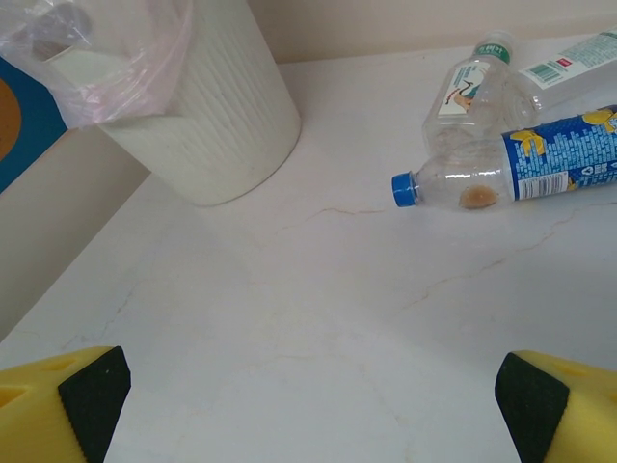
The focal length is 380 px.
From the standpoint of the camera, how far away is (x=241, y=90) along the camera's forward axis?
428 mm

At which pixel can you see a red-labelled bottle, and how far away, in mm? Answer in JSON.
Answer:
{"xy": [569, 72], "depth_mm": 298}

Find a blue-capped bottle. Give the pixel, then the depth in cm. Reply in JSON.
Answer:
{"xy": [501, 174], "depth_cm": 29.8}

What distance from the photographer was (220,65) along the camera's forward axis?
0.399 meters

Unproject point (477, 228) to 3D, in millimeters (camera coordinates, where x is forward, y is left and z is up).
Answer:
(329, -149, 3)

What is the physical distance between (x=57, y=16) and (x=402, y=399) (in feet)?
1.352

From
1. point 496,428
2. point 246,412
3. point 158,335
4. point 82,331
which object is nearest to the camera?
point 496,428

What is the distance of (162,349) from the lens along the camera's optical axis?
40.7 cm

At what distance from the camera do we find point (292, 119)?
51.7 centimetres

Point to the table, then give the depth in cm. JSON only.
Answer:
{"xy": [289, 289], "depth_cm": 37.9}

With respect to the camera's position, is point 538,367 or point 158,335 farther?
point 158,335

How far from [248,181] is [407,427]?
0.341 metres

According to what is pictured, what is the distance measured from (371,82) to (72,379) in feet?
1.773

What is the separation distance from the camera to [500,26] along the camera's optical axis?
1.505 feet

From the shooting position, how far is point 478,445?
0.237 meters

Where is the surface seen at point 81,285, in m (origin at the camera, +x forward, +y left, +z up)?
(0.558, 0.334, -0.079)

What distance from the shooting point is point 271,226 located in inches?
17.67

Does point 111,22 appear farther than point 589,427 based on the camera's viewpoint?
Yes

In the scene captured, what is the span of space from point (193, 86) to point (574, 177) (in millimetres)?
352

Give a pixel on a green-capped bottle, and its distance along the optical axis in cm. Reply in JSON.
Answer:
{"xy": [469, 87], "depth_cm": 35.2}

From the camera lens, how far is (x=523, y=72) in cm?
32.0
